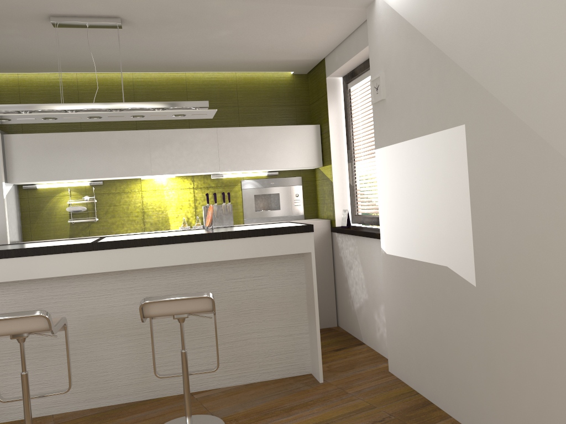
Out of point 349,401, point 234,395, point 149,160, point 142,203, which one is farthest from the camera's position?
point 142,203

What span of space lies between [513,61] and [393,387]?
2211 millimetres

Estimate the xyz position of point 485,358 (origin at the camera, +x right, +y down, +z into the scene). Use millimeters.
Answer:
(1032, 747, 2504)

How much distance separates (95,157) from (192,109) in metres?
1.48

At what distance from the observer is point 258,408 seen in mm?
3142

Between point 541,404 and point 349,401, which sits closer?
point 541,404

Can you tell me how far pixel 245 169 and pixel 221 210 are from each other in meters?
0.50

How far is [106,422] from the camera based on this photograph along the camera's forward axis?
308cm

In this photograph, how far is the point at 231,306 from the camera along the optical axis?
3.54 metres

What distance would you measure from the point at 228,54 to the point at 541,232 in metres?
3.24

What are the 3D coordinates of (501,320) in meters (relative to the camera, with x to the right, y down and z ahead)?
(1.05, 0.52, 2.36)

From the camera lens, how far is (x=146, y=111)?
11.0 ft

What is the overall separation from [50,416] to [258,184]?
287 cm

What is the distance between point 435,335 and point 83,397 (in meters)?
2.35

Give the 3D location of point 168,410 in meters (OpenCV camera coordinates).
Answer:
(-0.75, 1.30, 3.20)

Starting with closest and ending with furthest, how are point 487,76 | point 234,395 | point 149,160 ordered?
point 487,76 < point 234,395 < point 149,160

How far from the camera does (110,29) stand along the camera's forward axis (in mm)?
3625

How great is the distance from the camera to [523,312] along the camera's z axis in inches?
87.0

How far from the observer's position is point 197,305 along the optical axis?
105 inches

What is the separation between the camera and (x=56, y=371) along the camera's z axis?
3263mm

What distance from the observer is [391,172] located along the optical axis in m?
3.37

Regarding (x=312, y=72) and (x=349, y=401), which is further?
(x=312, y=72)

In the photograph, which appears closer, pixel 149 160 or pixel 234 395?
pixel 234 395
